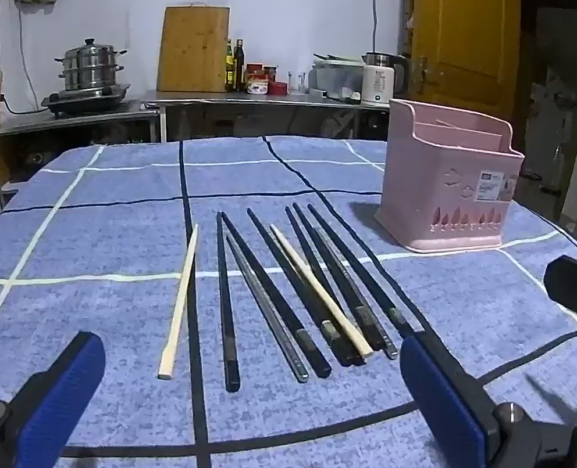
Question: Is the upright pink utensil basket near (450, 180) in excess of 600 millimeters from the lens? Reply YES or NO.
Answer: NO

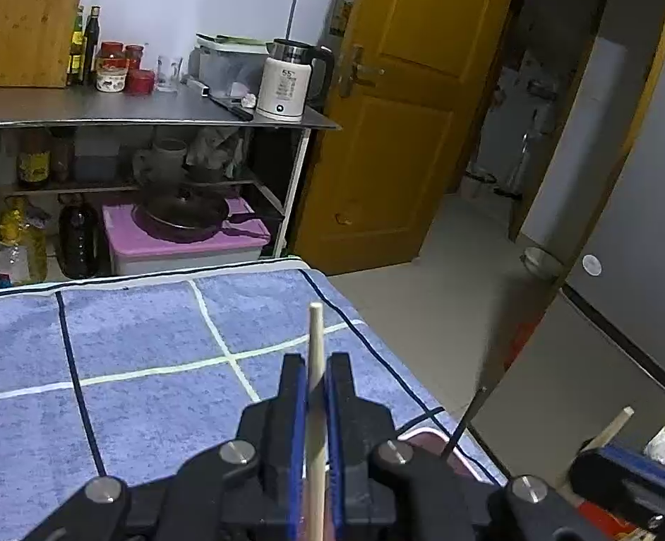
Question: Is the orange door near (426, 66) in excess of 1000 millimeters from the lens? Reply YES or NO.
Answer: YES

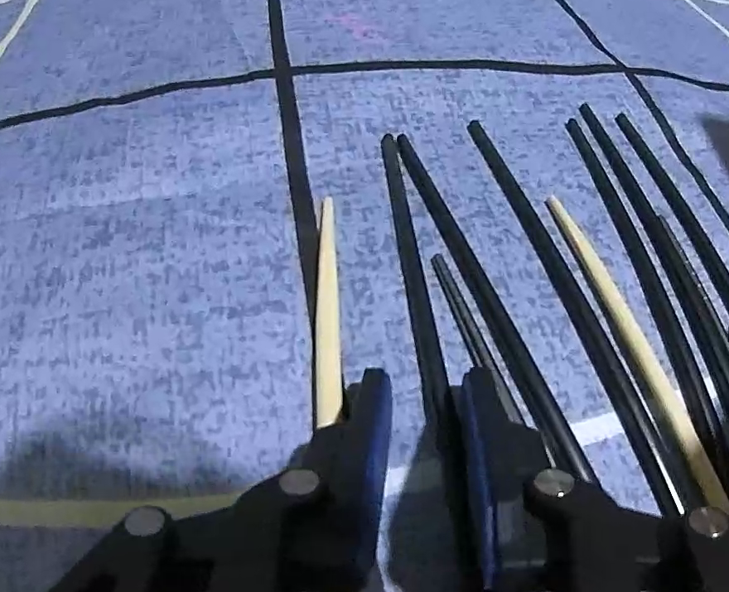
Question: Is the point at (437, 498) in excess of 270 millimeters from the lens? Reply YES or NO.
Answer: NO

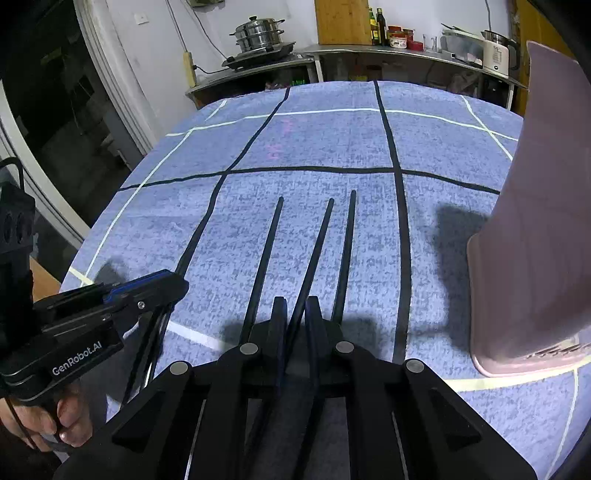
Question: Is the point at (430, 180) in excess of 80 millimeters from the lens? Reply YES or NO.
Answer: YES

